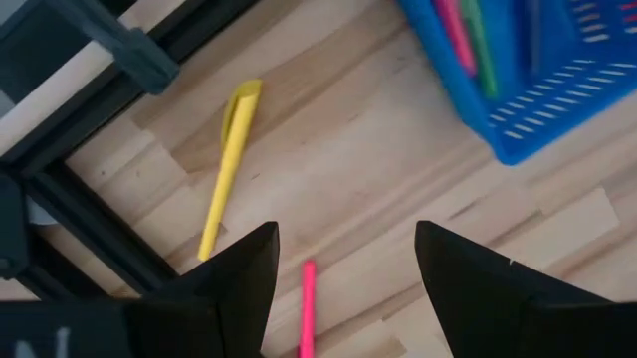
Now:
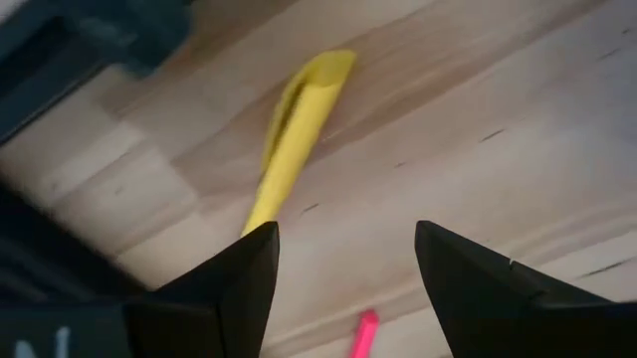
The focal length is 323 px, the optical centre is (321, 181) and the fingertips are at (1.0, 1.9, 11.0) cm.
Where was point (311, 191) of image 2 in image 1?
[253, 165]
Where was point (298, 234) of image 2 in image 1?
[249, 197]
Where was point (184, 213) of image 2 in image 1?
[179, 185]
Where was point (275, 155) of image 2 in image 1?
[227, 144]
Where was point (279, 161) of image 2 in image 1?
[229, 148]
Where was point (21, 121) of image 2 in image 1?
[85, 134]
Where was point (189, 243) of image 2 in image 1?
[181, 208]
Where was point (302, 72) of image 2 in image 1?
[236, 91]
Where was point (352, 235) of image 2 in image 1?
[284, 195]
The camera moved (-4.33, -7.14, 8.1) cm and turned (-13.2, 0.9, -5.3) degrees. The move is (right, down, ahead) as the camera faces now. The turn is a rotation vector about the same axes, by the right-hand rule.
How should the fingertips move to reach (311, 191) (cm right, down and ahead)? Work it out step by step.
Match in image 1: (253, 165)
Lens distortion: small
Without the rotation = (253, 165) rotated by (13.2, -0.9, 5.3) degrees = (250, 81)
Shift in y = 81 - 191 = -110 px
Pixels from centre = 81 - 181 = -100 px
Depth = (focal length * move down - pixels from centre * move ahead) / shift = (323 * (-7.14) - (-100) * 8.1) / (-110) = (-2306.22 - (-810)) / (-110) = -1496.22 / (-110) = 13.6 cm
Right of the camera = (x - centre x) * depth / focal length = (311 - 321) * 13.6 / 323 = -0.4 cm
Down from the camera = (y - centre y) * depth / focal length = (191 - 181) * 13.6 / 323 = 0.4 cm
From the fingertips = (right, down, depth) - fingertips = (-0.4, 0.4, 13.6) - (1.0, 1.9, 11.0) = (-1.4, -1.5, 2.6) cm
Would closing now pinch that exact spot? no
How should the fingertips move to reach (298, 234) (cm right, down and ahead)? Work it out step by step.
Match in image 1: (249, 197)
Lens distortion: small
Without the rotation = (249, 197) rotated by (13.2, -0.9, 5.3) degrees = (245, 115)
Shift in y = 115 - 234 = -119 px
Pixels from centre = 115 - 181 = -66 px
Depth = (focal length * move down - pixels from centre * move ahead) / shift = (323 * (-7.14) - (-66) * 8.1) / (-119) = (-2306.22 - (-534.6)) / (-119) = -1771.62 / (-119) = 14.9 cm
Right of the camera = (x - centre x) * depth / focal length = (298 - 321) * 14.9 / 323 = -1.1 cm
Down from the camera = (y - centre y) * depth / focal length = (234 - 181) * 14.9 / 323 = 2.4 cm
From the fingertips = (right, down, depth) - fingertips = (-1.1, 2.4, 14.9) - (1.0, 1.9, 11.0) = (-2.1, 0.5, 3.9) cm
Would closing now pinch that exact spot? no
